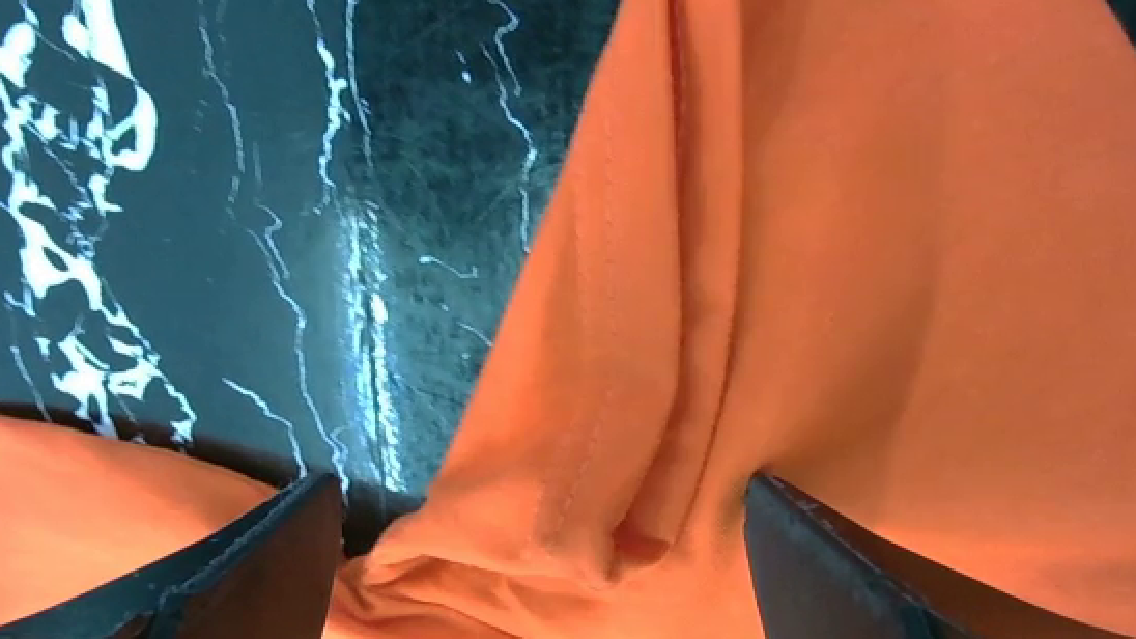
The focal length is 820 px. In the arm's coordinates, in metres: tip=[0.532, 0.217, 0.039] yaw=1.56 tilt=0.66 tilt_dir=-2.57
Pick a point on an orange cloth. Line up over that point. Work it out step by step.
Orange cloth: pixel (869, 243)
Going straight down, the gripper lands at: (543, 488)
Gap right in the image ≈ 0.051 m
Gap up in the image ≈ 0.046 m
Image right, in the arm's axes = (cos(yaw), sin(yaw)) = (cos(1.56), sin(1.56)) = (0.011, 1.000)
Image up, in the arm's axes = (-sin(yaw), cos(yaw)) = (-1.000, 0.011)
Move = gap right * image right + gap up * image up = 0.051 * (0.011, 1.000) + 0.046 * (-1.000, 0.011) = (-0.045, 0.052) m
New position = tip + move = (0.532, 0.217) + (-0.045, 0.052) = (0.487, 0.269) m
Distance to move = sqrt((-0.045)^2 + 0.052^2) = 0.069 m
Lined up before the move (within 0.02 m)? 0.069 >= 0.02, so no
